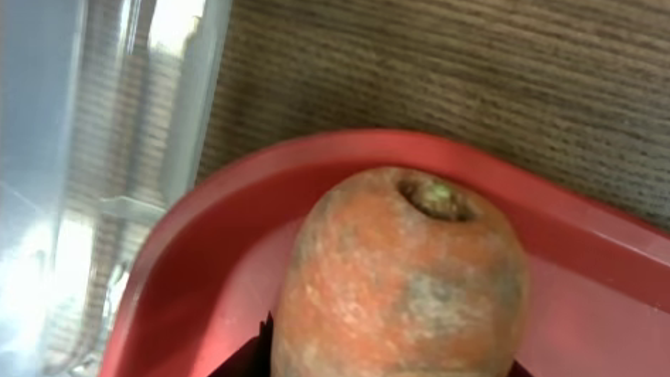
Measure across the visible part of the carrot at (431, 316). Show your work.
True size ≈ 3.7 cm
Edge pixels: (278, 305), (521, 323)
Size in pixels = sqrt((521 - 278)^2 + (323 - 305)^2) = 244 px
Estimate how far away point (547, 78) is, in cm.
9.0
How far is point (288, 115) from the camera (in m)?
0.094
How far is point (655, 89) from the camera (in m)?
0.089
